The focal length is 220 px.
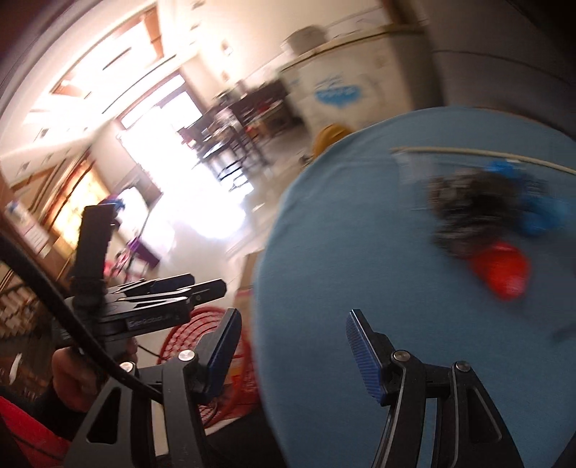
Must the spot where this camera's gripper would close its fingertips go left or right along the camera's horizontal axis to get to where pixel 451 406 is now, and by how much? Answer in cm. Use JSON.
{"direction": "right", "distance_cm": 5.2}

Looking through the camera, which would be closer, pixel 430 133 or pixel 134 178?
pixel 430 133

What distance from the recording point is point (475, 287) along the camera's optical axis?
0.160 m

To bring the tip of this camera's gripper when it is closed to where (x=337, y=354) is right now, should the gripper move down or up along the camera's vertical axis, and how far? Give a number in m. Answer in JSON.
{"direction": "down", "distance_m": 0.062}

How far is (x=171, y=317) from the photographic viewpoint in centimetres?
12.7

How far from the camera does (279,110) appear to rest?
285.8 centimetres

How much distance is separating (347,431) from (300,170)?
190.9 cm

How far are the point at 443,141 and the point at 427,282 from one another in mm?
318

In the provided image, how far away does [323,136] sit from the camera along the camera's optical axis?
1018mm

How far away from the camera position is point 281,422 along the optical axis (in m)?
0.177

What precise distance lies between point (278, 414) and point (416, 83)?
118.5 centimetres

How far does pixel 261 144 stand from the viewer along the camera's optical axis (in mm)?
3026

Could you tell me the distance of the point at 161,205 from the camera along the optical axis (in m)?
3.690

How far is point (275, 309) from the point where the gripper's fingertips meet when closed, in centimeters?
14.6

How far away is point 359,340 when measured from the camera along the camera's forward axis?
0.302ft

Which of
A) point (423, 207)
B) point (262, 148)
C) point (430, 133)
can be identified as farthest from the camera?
point (262, 148)

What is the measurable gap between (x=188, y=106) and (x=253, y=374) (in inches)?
232.14

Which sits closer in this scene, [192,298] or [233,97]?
[192,298]

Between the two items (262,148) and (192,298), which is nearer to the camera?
(192,298)

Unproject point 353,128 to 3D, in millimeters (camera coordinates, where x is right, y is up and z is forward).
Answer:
(391, 784, 1180)

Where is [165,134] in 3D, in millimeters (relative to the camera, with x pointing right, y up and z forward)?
(-3007, 2877, 4145)

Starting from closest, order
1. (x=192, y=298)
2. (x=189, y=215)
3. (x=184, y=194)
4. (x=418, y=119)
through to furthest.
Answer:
1. (x=192, y=298)
2. (x=418, y=119)
3. (x=189, y=215)
4. (x=184, y=194)

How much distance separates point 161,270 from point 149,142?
4.120 metres

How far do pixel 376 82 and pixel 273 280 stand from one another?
1.065m

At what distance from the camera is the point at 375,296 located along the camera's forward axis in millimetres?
219

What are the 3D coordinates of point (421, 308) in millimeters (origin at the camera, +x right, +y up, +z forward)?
(127, -53, 184)

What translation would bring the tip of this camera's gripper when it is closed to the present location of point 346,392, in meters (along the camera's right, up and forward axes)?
(0.050, -0.091, 0.042)
